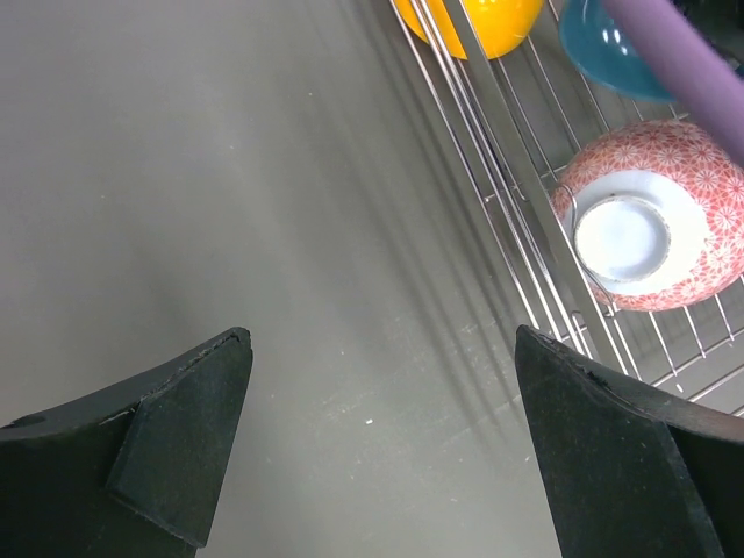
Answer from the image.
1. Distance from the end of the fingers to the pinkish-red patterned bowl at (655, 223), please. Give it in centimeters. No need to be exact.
17 cm
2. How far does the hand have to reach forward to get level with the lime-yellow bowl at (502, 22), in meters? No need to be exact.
0.22 m
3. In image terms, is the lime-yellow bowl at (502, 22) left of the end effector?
no
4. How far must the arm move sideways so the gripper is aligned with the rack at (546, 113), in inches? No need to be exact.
right: 5 in
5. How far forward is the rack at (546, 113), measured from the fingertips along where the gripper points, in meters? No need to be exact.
0.24 m
